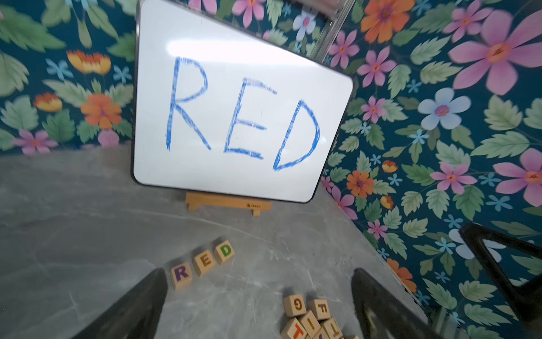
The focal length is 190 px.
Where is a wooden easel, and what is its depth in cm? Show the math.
Location: (227, 203)
Endpoints: (185, 200), (270, 208)
Apparent size = √((270 − 185)² + (208 − 200)²) = 85 px
Real size ≈ 19.0 cm
Depth = focal length × real size / apparent size = 190 × 19.0 / 85 = 42.5 cm
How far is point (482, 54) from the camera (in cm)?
37.6
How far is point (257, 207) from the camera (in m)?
0.441
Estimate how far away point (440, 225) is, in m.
0.480
